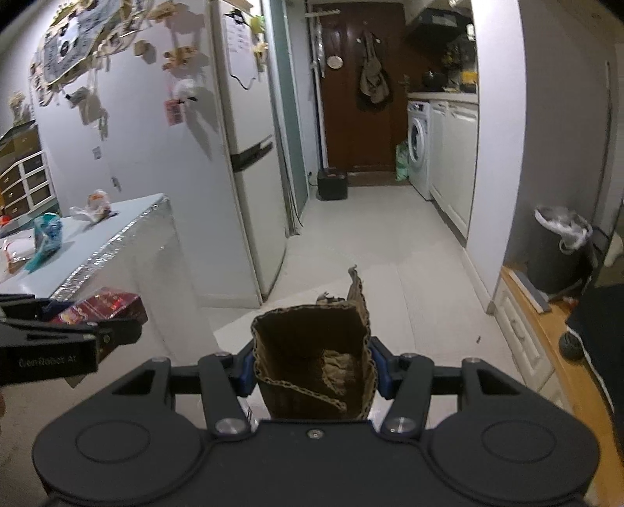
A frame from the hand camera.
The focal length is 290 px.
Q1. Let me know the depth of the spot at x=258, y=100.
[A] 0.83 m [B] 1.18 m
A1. [B]

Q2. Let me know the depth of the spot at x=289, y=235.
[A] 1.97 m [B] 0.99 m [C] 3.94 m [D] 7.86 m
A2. [A]

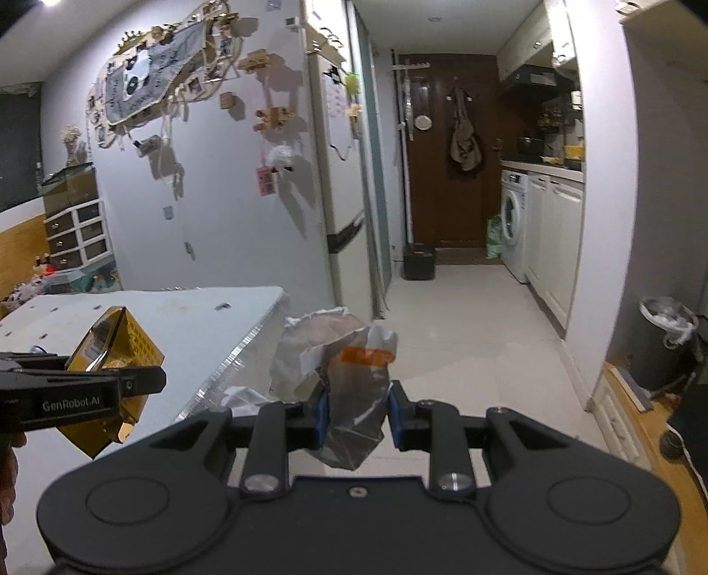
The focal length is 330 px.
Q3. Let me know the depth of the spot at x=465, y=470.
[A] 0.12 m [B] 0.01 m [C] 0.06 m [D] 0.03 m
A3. [C]

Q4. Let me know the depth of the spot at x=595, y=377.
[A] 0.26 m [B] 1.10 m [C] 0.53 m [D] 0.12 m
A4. [B]

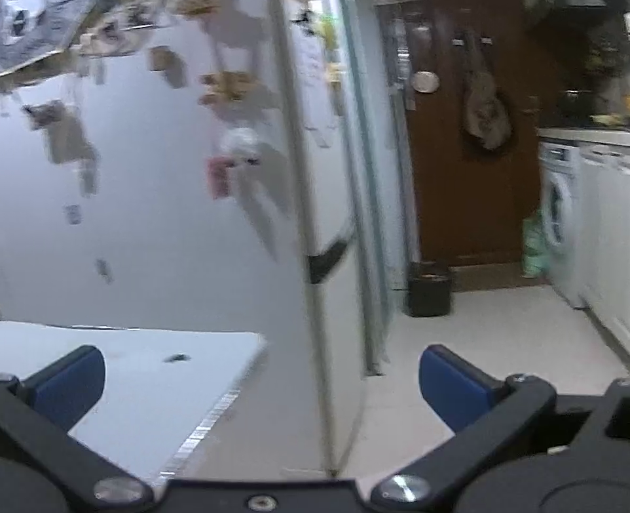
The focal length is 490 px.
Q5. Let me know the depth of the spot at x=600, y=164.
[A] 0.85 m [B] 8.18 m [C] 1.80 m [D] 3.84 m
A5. [C]

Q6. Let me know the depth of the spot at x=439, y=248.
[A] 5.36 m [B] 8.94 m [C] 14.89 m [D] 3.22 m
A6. [D]

